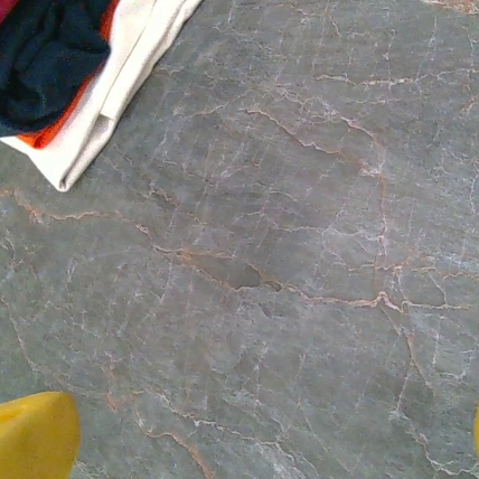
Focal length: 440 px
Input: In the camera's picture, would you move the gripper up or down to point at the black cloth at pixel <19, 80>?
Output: Up
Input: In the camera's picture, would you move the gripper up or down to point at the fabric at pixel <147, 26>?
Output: Up
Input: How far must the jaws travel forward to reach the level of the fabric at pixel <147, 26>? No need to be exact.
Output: 28 centimeters
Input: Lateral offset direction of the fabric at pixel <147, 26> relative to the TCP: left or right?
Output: Left
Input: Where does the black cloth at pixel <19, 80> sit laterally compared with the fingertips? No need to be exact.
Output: Left 17 centimeters
